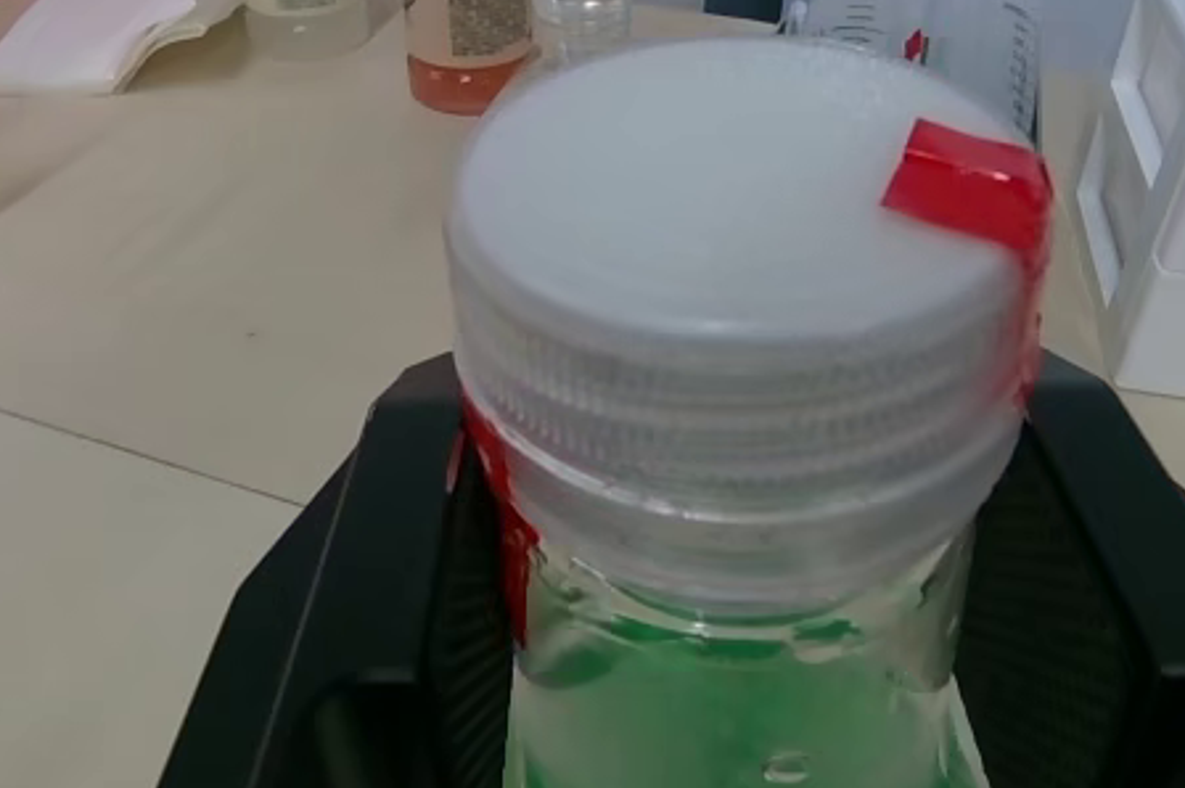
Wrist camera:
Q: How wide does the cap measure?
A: around 1.3 inches
